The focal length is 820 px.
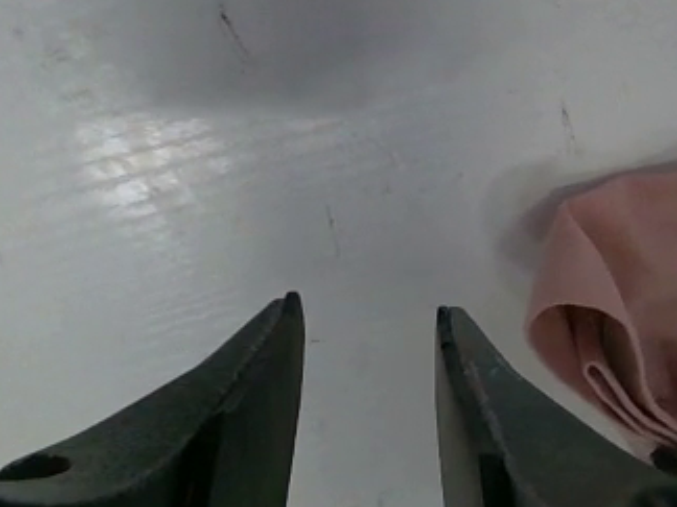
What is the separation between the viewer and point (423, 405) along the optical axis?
0.244 m

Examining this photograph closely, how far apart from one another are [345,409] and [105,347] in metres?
0.070

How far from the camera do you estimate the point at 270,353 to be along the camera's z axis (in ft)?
0.400

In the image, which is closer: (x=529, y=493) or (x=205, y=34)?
(x=529, y=493)

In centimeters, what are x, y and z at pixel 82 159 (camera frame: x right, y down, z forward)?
(-5.7, -2.1, 18.8)

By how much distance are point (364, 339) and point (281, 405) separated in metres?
0.096

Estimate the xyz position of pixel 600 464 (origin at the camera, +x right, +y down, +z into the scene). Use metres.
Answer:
(0.025, 0.020, 0.077)

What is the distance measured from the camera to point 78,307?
208 millimetres

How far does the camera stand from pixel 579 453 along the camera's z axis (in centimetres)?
8.1

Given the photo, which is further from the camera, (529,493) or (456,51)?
(456,51)

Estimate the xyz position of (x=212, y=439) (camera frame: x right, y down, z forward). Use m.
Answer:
(-0.013, 0.020, 0.090)

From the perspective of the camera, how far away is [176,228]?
20.1 centimetres

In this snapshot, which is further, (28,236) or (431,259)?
(431,259)

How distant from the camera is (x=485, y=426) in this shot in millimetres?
90

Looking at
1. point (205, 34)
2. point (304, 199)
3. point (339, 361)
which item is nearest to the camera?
point (205, 34)

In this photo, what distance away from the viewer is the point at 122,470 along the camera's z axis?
2.97 inches

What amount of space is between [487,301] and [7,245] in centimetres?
12.4

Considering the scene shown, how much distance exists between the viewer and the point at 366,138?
196 millimetres

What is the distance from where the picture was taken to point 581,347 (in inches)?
8.23

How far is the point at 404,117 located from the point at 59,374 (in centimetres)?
11.1

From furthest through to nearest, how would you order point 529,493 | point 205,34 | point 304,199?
point 304,199 → point 205,34 → point 529,493

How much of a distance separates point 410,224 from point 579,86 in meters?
0.055
